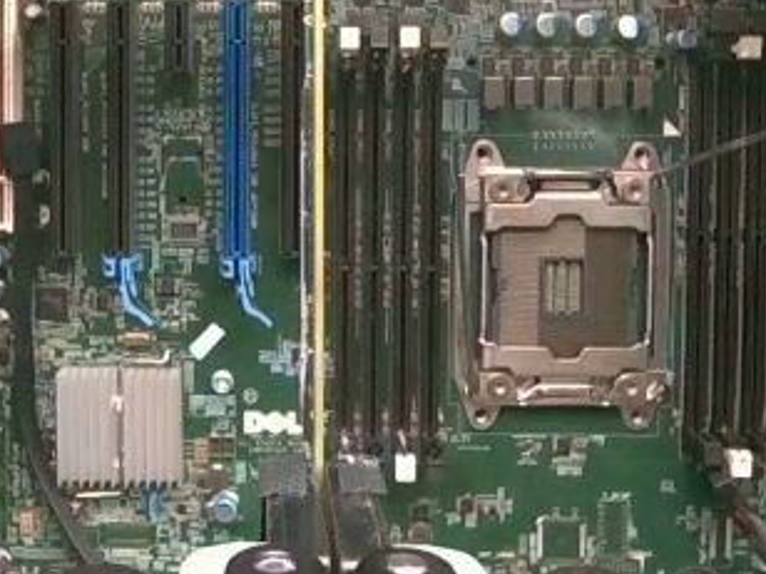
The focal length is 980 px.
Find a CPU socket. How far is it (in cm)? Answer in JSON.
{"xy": [560, 249], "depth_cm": 34.6}
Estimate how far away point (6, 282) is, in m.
0.354
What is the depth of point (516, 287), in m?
0.347
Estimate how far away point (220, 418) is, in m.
0.353
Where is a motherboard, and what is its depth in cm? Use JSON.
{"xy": [560, 197], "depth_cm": 34.4}
